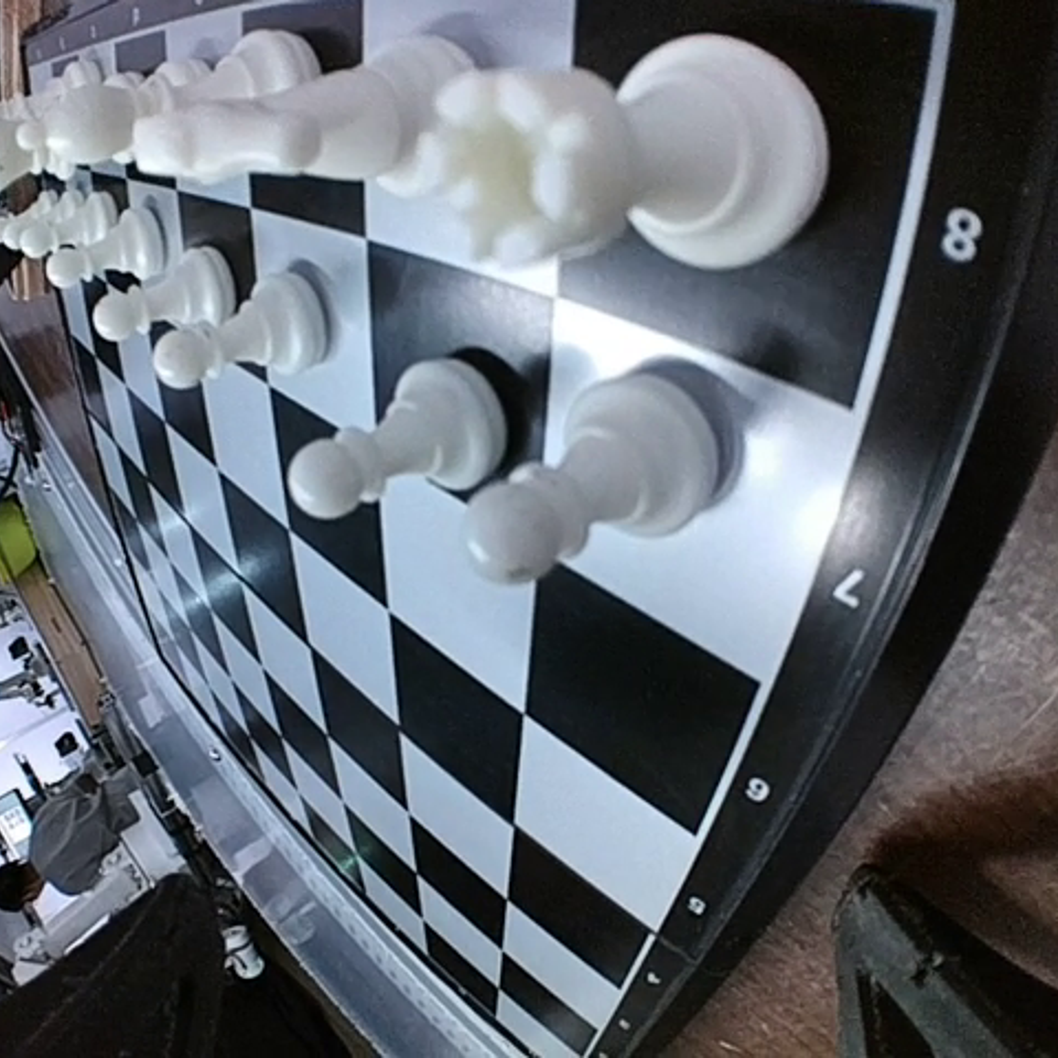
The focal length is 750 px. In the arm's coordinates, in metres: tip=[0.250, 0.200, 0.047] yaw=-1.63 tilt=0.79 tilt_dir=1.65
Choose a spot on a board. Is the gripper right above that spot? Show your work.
Board: pixel (556, 772)
Going straight down, the gripper lands at: (638, 823)
Gap right in the image ≈ -0.016 m
Gap up in the image ≈ 0.000 m
Image right, in the arm's axes = (cos(yaw), sin(yaw)) = (cos(-1.63), sin(-1.63)) = (-0.059, -0.998)
Image up, in the arm's axes = (-sin(yaw), cos(yaw)) = (0.998, -0.059)
Move = gap right · image right + gap up · image up = -0.016 · (-0.059, -0.998) + 0.000 · (0.998, -0.059) = (0.001, 0.016) m
Goal = tip + move = (0.250, 0.200) + (0.001, 0.016) = (0.251, 0.216) m
Length of the move = √(0.001² + 0.016²) = 0.016 m
Lined up (within 0.02 m)? 0.016 < 0.02, so yes
